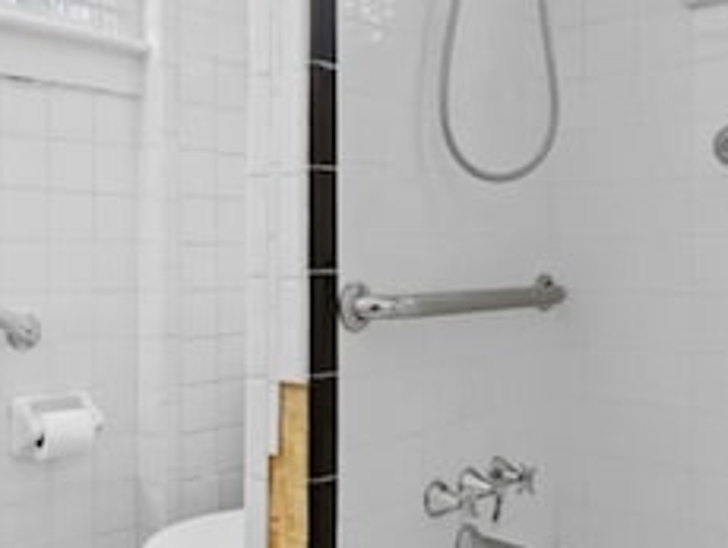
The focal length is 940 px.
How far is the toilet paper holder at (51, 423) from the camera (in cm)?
191.6
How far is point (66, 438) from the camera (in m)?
1.913
